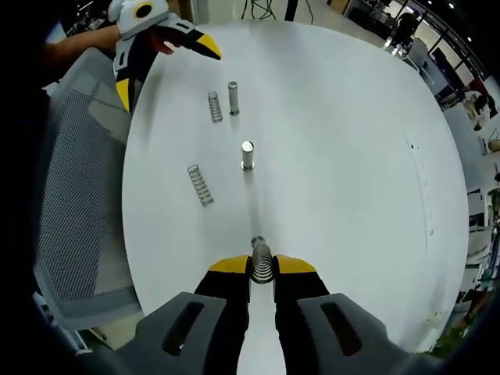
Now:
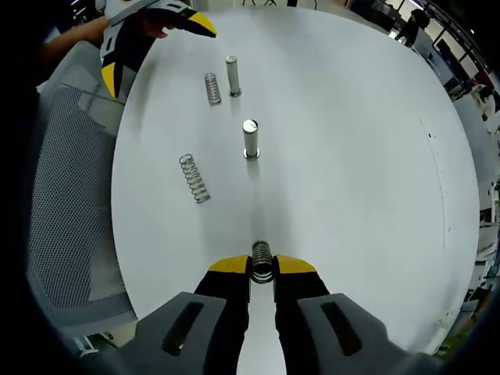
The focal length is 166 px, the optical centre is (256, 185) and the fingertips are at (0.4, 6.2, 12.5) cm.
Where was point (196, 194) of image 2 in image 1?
[202, 198]
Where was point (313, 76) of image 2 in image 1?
[304, 94]
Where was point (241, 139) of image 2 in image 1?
[239, 155]
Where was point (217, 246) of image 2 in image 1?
[218, 246]
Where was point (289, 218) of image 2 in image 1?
[279, 221]
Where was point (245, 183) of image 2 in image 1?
[242, 191]
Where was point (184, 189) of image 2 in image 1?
[191, 194]
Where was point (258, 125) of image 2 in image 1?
[254, 145]
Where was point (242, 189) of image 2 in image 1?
[240, 196]
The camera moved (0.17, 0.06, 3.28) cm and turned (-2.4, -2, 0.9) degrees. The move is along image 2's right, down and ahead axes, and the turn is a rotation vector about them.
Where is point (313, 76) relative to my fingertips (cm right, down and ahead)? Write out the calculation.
Same point in image 1: (304, 94)
Lens distortion: too large to triangulate
Depth by eye: about 19.8 cm
Right of the camera: about 8.6 cm
Down from the camera: about -16.1 cm
From the fingertips = (right, down, depth) - fingertips = (8.6, -16.1, 19.8) - (0.4, 6.2, 12.5) = (8.2, -22.3, 7.3) cm
If I closed now, would that point be between the fingertips? no
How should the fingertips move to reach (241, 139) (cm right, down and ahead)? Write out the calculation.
Same point in image 1: (239, 155)
Lens distortion: small
Without the rotation = (239, 155) rotated by (2.4, 2, -0.9) degrees = (244, 148)
Disparity in y = 148 - 139 = 9 px, too small to triangulate
Depth by eye: about 17.4 cm
Right of the camera = (x - centre x) * depth / focal length = (241 - 256) * 17.4 / 166 = -1.6 cm
Down from the camera = (y - centre y) * depth / focal length = (139 - 185) * 17.4 / 166 = -4.8 cm
From the fingertips = (right, down, depth) - fingertips = (-1.6, -4.8, 17.4) - (0.4, 6.2, 12.5) = (-2.0, -11.0, 4.9) cm
If I closed now, would that point be between the fingertips? no
